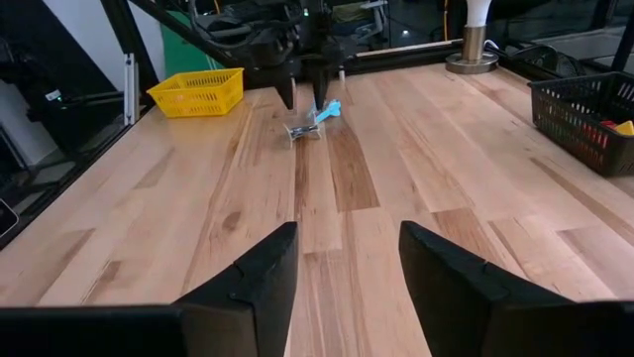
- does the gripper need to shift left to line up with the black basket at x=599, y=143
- No
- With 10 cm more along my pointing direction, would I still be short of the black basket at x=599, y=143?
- Yes
